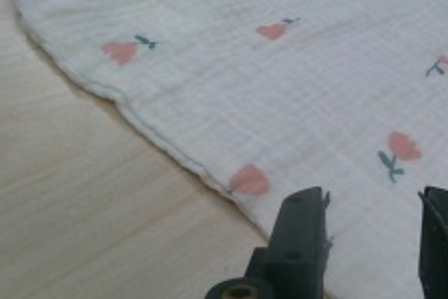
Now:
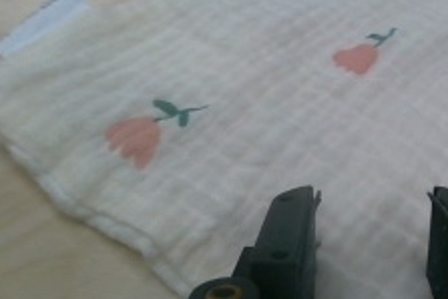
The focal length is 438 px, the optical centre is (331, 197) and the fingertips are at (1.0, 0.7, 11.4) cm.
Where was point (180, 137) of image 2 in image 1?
[148, 54]
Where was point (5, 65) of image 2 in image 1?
[46, 3]
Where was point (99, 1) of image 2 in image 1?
out of view
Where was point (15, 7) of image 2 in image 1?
out of view
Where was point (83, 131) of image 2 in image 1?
[89, 42]
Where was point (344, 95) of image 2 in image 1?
[258, 48]
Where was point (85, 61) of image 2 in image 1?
[95, 8]
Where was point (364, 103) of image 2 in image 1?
[271, 54]
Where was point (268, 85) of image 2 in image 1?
[209, 36]
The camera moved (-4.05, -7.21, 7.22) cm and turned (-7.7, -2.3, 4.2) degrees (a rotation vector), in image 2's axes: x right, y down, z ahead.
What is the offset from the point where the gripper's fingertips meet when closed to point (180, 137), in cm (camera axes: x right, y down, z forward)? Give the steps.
In image 1: (148, 54)
Lens distortion: small
With the camera's turn undone = (148, 54) rotated by (7.7, 2.3, -4.2) degrees = (147, 3)
Parallax in y = 3 - 137 = -134 px
Pixels from centre = 3 - 197 = -194 px
Depth = (focal length * move down - pixels from centre * move ahead) / parallax = (438 * (-7.21) - (-194) * 7.22) / (-134) = (-3157.98 - (-1400.68)) / (-134) = -1757.3 / (-134) = 13.1 cm
Right of the camera = (x - centre x) * depth / focal length = (180 - 331) * 13.1 / 438 = -4.5 cm
Down from the camera = (y - centre y) * depth / focal length = (137 - 197) * 13.1 / 438 = -1.8 cm
From the fingertips = (right, down, depth) - fingertips = (-4.5, -1.8, 13.1) - (1.0, 0.7, 11.4) = (-5.5, -2.5, 1.7) cm
Between the fingers? no
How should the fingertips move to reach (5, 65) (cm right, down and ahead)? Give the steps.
In image 1: (46, 3)
Lens distortion: small
With the camera's turn undone = (46, 3) rotated by (7.7, 2.3, -4.2) degrees = (36, -43)
Parallax in y = -43 - 65 = -108 px
Pixels from centre = -43 - 197 = -240 px
Depth = (focal length * move down - pixels from centre * move ahead) / parallax = (438 * (-7.21) - (-240) * 7.22) / (-108) = (-3157.98 - (-1732.8)) / (-108) = -1425.18 / (-108) = 13.2 cm
Right of the camera ~ -10.0 cm
Down from the camera ~ -4.0 cm
From the fingertips = (right, down, depth) - fingertips = (-10.0, -4.0, 13.2) - (1.0, 0.7, 11.4) = (-11.0, -4.7, 1.8) cm
Between the fingers? no
